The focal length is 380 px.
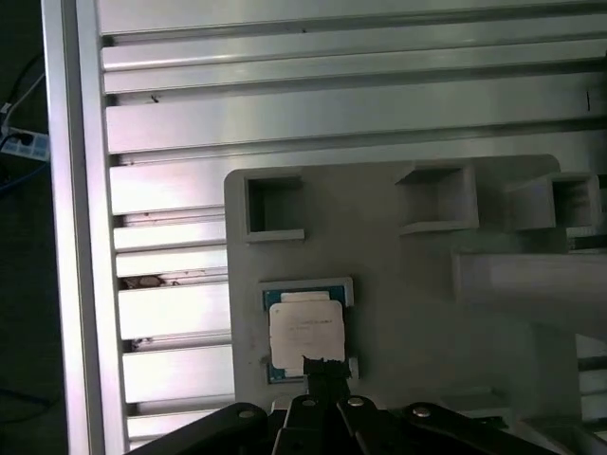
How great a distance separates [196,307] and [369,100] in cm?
17.5

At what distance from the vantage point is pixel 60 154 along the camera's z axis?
24.1cm

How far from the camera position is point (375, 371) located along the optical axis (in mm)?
234

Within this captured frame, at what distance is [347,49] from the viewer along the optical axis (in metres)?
0.250

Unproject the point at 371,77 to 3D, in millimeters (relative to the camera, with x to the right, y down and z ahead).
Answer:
(46, -104, 249)

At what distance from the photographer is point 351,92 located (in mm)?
247

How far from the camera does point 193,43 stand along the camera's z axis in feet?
0.810

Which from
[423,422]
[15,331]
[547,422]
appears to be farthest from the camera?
[15,331]

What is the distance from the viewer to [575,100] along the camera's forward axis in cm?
25.1

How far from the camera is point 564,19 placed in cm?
25.3

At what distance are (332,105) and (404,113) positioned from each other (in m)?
0.048

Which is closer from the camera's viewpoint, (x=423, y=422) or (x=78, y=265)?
(x=423, y=422)

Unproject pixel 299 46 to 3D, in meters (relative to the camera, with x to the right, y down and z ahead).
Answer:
(-0.002, -0.124, 0.249)

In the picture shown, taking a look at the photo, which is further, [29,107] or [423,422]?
[29,107]

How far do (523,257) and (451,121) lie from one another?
0.116 meters

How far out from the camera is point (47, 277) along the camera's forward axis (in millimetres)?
1047

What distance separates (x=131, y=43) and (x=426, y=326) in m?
0.268

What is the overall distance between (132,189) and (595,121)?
31.3 centimetres

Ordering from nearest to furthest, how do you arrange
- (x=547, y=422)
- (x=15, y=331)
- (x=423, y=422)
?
(x=423, y=422), (x=547, y=422), (x=15, y=331)

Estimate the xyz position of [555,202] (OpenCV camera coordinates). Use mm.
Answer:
(152, -18, 223)

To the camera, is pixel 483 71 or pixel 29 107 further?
pixel 29 107

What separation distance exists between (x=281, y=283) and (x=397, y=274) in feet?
0.242

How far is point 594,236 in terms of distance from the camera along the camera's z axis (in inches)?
9.76
